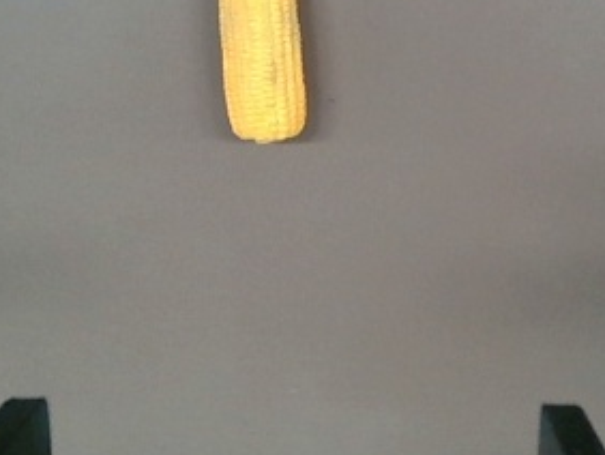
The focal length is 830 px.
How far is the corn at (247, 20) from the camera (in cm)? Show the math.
Real span ~ 4.8 cm
Opposite edges: (220, 23), (297, 16)
Apparent span = sqrt((297 - 220)**2 + (23 - 16)**2) = 77 px
Depth = focal length * real span / apparent span = 830 * 4.8 / 77 = 51.7 cm
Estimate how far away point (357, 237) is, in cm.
58.5
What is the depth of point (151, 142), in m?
0.575
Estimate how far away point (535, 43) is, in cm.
55.6
